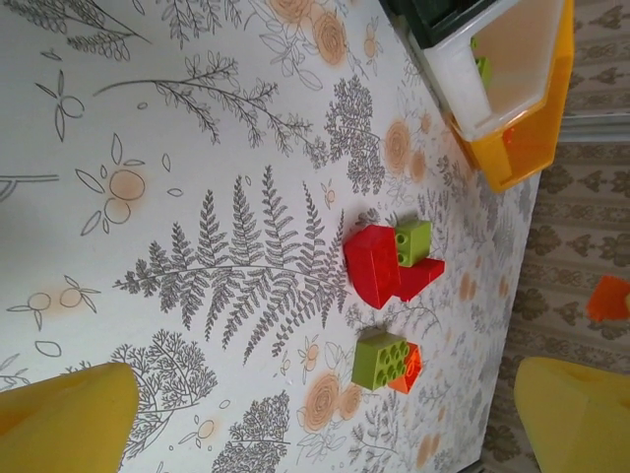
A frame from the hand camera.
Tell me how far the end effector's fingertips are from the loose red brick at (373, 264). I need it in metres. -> 0.153 metres.
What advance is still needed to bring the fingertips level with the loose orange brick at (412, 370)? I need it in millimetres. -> 183 millimetres from the fingertips.
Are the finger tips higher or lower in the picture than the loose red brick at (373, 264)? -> The finger tips are lower in the picture.
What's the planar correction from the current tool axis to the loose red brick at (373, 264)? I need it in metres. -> The gripper should go 0.032 metres right and 0.050 metres down.
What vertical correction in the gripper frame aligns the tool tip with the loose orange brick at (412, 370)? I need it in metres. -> Shift 0.181 metres down.
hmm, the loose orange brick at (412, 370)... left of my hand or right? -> I'm going with right.
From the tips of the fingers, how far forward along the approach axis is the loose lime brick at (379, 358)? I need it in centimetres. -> 14.7 centimetres from the fingertips.
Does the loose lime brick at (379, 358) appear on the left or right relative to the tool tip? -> right
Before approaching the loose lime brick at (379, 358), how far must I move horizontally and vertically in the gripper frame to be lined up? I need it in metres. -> It's 0.043 metres right and 0.132 metres down.
